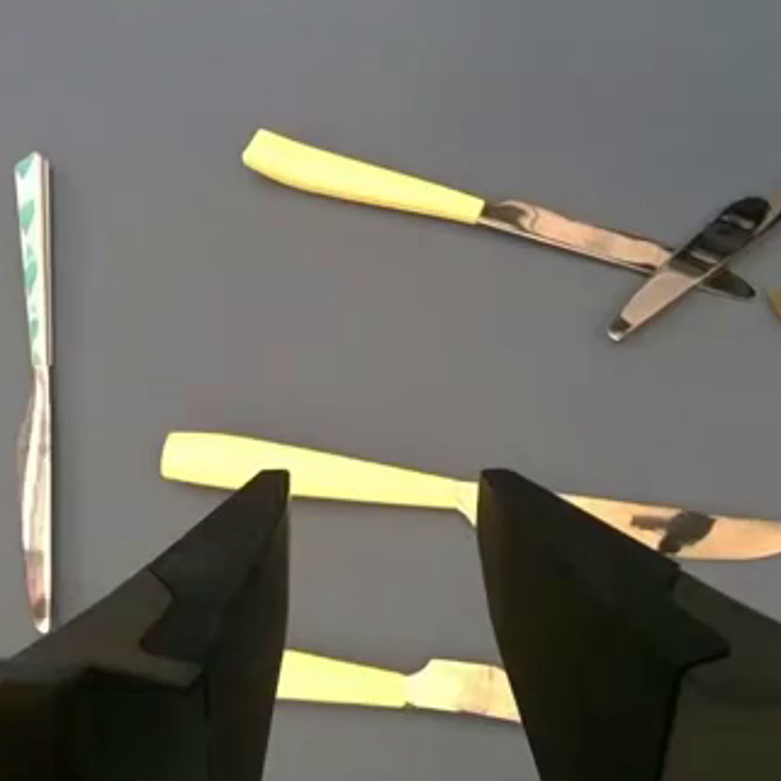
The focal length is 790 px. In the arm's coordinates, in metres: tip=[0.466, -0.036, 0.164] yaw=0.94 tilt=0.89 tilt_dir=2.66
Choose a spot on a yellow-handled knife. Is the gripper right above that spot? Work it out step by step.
Yellow-handled knife: at (212, 461)
Going straight down, the gripper lands at: (436, 680)
Error right in the picture ≈ -0.075 m
Error up in the picture ≈ 0.077 m
Picture right, in the arm's axes = (cos(yaw), sin(yaw)) = (cos(0.94), sin(0.94)) = (0.590, 0.808)
Picture up, in the arm's axes = (-sin(yaw), cos(yaw)) = (-0.808, 0.590)
Move = error right · picture right + error up · picture up = -0.075 · (0.590, 0.808) + 0.077 · (-0.808, 0.590) = (-0.106, -0.015) m
Target = tip + move = (0.466, -0.036) + (-0.106, -0.015) = (0.360, -0.051) m
Length of the move = √((-0.106)² + (-0.015)²) = 0.107 m
Lined up (within 0.02 m)? 0.107 ≥ 0.02, so no
